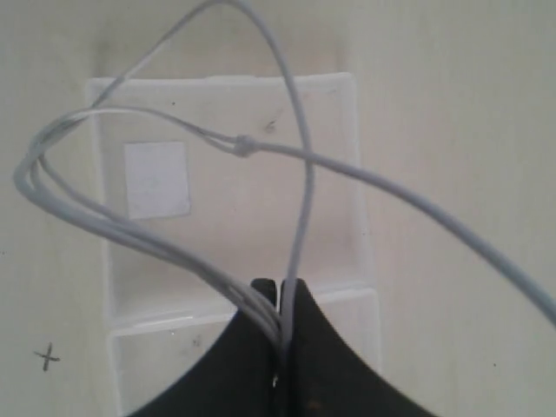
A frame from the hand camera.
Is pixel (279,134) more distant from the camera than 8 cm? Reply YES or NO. YES.
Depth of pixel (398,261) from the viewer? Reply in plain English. The camera is separated from pixel (398,261) by 20.4 cm.
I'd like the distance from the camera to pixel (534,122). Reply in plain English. In camera coordinates, pixel (534,122) has a depth of 22.7 cm.
